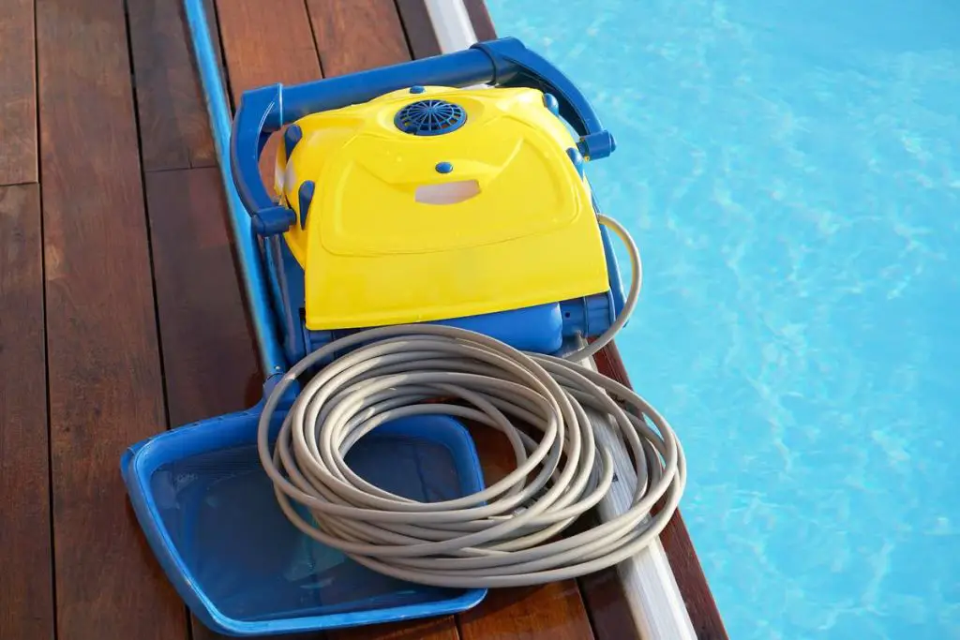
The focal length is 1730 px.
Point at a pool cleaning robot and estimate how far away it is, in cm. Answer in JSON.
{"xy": [435, 215], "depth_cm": 194.2}
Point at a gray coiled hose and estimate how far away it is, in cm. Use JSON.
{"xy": [499, 510], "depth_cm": 176.8}
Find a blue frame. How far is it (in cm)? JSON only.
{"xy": [386, 81], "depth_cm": 213.8}
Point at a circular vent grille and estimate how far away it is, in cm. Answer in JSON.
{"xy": [430, 117], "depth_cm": 200.2}
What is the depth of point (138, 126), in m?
2.384
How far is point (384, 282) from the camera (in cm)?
192.7
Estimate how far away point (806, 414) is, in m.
2.525
